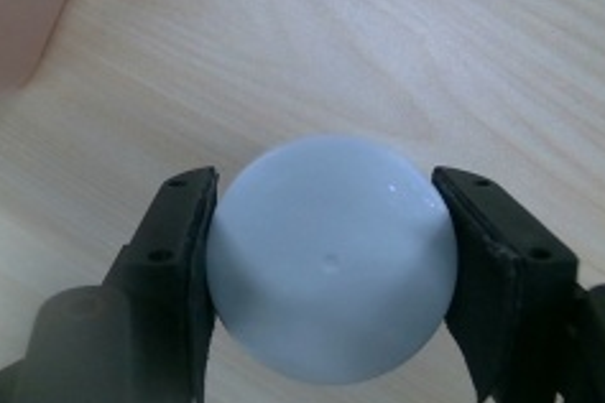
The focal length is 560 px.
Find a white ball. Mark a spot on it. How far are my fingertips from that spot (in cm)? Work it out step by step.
Where the fingertips would meet: at (318, 210), depth: about 11.2 cm
White ball: at (330, 235), depth: about 8.6 cm
Forward = object depth - fingertip depth = 8.6 - 11.2 = -2.6 cm
Right of the fingertips: about 0.0 cm
Down from the fingertips: about 0.3 cm
Total distance = sqrt(forward^2 + right^2 + down^2) = sqrt((-2.6)^2 + 0.0^2 + 0.3^2) = 2.6 cm
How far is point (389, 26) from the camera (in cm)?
20.1
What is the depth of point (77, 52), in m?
0.206
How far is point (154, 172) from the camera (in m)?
0.211
